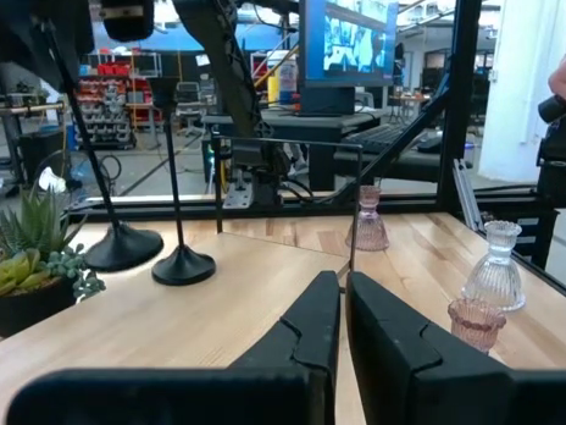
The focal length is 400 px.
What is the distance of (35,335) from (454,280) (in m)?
0.430

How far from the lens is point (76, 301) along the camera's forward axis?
432mm

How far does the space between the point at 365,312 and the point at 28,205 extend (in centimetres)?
45.9

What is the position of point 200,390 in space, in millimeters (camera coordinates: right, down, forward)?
(-7, 16, 36)

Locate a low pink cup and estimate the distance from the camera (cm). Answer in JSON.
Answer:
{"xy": [476, 321], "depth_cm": 29.5}

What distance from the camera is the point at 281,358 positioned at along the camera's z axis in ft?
0.199

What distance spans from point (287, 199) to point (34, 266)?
45.3cm

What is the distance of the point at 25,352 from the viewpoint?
0.315m

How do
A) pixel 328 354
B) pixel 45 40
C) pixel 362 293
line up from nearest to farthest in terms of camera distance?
pixel 328 354, pixel 362 293, pixel 45 40

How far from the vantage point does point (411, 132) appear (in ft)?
2.553

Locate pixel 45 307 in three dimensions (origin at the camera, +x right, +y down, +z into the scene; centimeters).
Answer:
(-24.0, 9.6, 41.1)

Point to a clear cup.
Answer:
(495, 269)

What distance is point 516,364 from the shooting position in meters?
0.309

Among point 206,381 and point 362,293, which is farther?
point 362,293

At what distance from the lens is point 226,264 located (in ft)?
1.563

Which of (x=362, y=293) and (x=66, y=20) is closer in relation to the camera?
(x=362, y=293)

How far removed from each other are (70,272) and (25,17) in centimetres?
24.7

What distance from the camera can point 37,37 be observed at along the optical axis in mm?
290

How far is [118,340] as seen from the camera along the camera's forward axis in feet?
1.115

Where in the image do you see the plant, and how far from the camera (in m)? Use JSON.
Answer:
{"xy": [25, 258], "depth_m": 0.414}
